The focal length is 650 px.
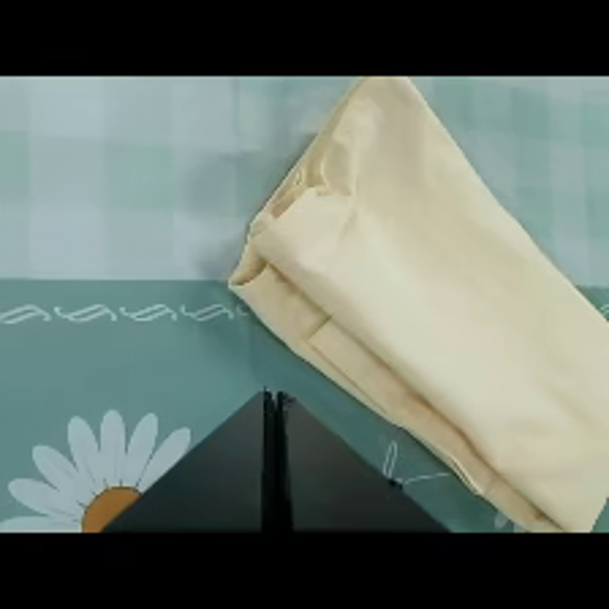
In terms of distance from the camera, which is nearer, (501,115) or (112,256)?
(112,256)

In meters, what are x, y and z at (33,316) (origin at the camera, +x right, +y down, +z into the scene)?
(-0.129, 0.001, 0.337)

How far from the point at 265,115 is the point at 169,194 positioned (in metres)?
0.08

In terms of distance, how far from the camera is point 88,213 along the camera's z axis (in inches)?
13.90

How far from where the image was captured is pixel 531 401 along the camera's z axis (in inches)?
17.12

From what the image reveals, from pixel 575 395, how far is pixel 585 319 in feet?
0.18

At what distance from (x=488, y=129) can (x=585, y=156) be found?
105 millimetres

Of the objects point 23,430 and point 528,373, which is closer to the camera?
point 23,430

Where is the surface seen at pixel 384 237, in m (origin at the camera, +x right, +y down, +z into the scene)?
(0.062, -0.047, 0.401)

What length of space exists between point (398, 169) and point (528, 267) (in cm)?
11.8

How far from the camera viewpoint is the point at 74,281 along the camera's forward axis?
0.35 m

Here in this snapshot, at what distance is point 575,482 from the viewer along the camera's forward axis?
17.58 inches

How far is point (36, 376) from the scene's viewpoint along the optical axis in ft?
1.10

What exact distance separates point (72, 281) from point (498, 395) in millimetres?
271

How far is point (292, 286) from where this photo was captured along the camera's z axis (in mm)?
387

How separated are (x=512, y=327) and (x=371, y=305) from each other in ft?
0.39

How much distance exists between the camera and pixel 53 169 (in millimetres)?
346

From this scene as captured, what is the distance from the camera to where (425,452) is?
44.3 centimetres

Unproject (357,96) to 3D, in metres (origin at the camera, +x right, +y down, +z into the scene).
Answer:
(0.046, -0.137, 0.408)

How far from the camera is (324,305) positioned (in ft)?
1.24

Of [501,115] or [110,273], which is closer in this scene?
[110,273]
